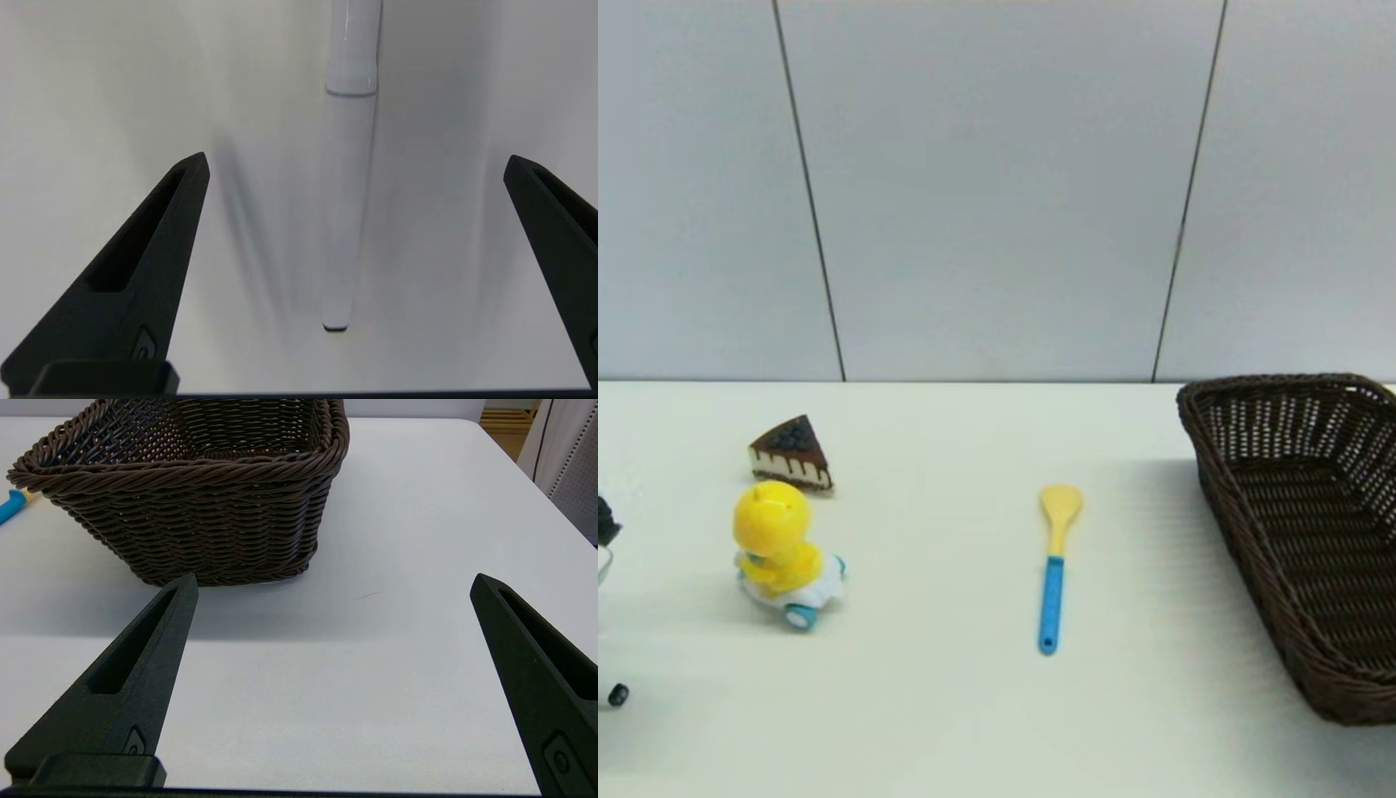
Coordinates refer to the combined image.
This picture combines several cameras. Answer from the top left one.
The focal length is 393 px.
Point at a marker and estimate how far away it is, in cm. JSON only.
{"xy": [350, 205], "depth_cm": 16.0}
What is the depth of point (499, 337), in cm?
21.5
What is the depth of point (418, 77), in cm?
13.4
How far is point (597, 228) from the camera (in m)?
0.088
